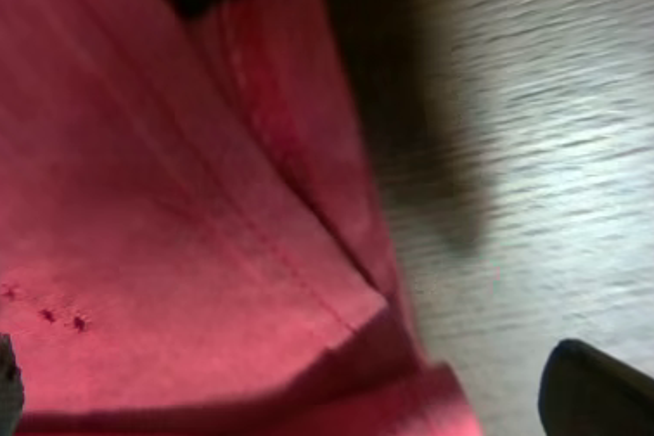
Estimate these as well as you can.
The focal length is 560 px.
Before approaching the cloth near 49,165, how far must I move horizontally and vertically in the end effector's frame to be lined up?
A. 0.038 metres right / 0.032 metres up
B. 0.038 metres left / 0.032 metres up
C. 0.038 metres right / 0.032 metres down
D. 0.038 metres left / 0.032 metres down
B.
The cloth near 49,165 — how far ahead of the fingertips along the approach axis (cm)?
1.1 centimetres.
